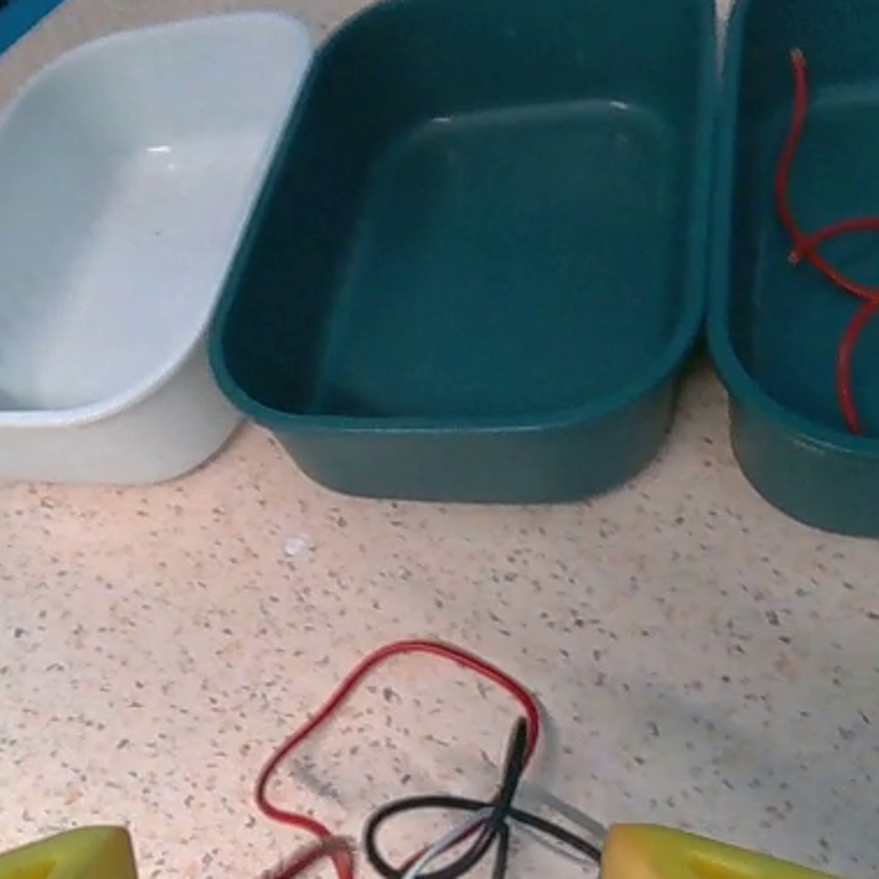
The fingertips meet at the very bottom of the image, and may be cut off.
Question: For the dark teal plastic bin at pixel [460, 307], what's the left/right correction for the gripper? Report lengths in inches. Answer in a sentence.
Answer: Measured left/right from the fingertips, the dark teal plastic bin at pixel [460, 307] sits 1.6 inches right.

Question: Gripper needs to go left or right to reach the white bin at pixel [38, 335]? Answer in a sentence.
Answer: With the gripper as reference, the white bin at pixel [38, 335] sits to the left.

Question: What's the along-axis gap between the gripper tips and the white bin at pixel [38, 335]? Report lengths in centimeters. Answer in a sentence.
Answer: To be level with the white bin at pixel [38, 335], the gripper must still advance 37.4 centimeters.

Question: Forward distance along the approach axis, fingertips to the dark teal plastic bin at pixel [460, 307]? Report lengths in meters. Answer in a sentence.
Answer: Depth-wise, along the approach, the dark teal plastic bin at pixel [460, 307] lies in front of the fingers by 0.314 meters.

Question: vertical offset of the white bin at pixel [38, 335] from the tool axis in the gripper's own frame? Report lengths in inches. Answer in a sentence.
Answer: The gripper's vertical error to the white bin at pixel [38, 335], expressed in its own frame, is 1.4 inches down.

